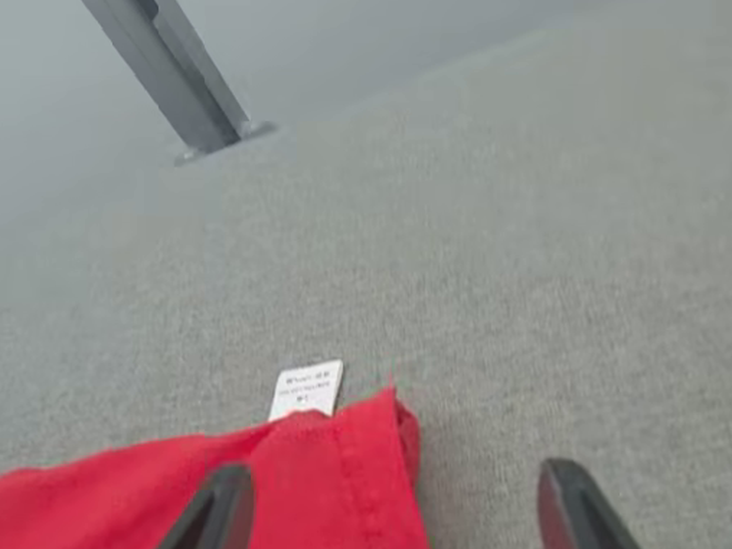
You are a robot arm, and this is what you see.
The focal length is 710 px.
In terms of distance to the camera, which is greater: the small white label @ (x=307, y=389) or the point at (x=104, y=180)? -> the point at (x=104, y=180)
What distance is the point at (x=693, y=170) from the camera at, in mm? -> 260 millimetres
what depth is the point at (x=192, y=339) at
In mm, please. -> 302 millimetres
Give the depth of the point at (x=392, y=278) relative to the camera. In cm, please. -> 28.0 centimetres
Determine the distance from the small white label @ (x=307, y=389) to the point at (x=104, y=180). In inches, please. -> 22.9 inches
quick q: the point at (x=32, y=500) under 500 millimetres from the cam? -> yep
